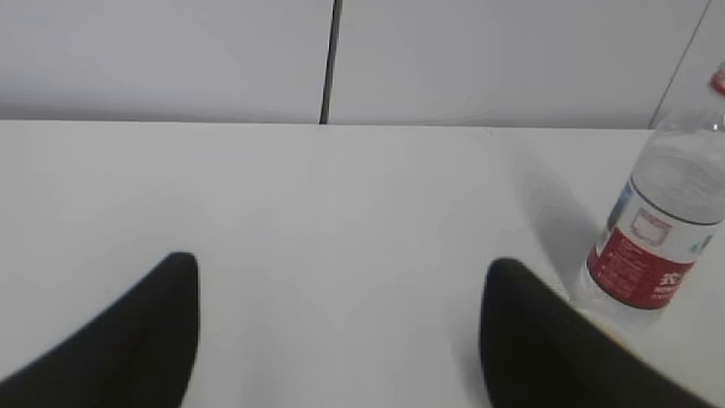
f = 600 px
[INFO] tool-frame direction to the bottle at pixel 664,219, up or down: down
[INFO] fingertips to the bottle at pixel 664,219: 34.3 centimetres
